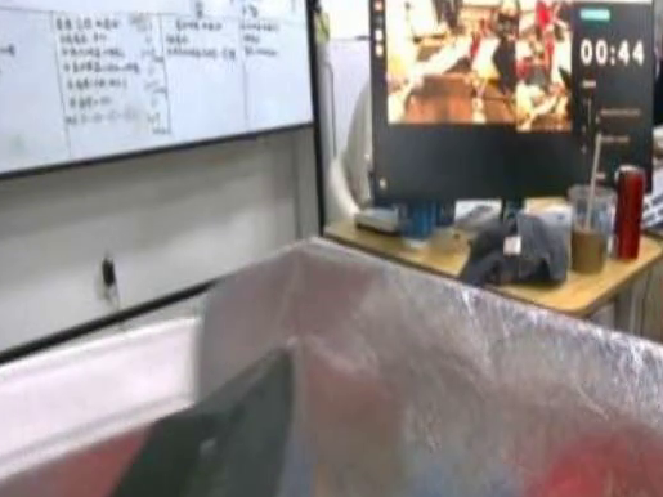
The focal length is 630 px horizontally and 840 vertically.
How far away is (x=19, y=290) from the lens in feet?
8.112

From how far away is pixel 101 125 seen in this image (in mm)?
2374

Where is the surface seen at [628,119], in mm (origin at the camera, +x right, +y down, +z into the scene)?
(635, -211, 1277)

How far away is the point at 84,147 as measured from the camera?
7.715 feet

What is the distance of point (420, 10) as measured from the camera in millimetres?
1278

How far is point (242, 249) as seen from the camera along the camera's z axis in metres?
3.071

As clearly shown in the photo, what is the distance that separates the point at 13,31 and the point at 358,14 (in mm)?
1501

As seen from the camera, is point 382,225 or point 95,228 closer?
point 382,225

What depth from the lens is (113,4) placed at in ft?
7.712

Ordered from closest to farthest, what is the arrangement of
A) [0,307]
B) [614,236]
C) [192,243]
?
[614,236] < [0,307] < [192,243]

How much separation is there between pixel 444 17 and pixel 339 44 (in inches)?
69.91

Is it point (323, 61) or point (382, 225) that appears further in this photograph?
point (323, 61)

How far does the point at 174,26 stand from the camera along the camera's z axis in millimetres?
2498

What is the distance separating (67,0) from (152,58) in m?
0.306

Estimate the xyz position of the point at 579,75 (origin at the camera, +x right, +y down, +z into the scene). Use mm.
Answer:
(519, -273, 1268)

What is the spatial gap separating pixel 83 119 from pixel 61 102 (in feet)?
0.255

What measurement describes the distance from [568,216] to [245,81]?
1734mm

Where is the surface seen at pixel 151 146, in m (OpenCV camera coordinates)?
(-0.652, -0.278, 2.506)

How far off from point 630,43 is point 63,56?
1802mm

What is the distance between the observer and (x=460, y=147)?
4.325 feet

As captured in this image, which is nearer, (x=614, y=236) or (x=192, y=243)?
(x=614, y=236)

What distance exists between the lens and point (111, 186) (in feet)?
8.614

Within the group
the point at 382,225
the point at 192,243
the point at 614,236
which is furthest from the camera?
the point at 192,243
